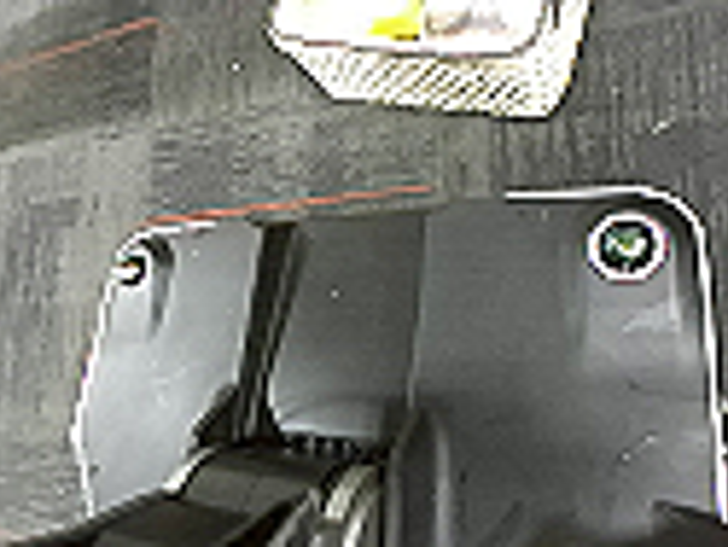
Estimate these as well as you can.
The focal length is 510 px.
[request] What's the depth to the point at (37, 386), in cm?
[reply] Close to 111.1 centimeters.
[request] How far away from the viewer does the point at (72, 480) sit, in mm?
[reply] About 1021 millimeters from the camera.
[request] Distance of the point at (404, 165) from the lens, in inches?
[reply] Approximately 31.7 inches.
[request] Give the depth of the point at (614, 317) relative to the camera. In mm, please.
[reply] Approximately 384 millimeters.
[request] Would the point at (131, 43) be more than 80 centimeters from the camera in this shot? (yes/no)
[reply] Yes.
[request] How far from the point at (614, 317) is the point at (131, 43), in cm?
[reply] About 116.2 centimeters.
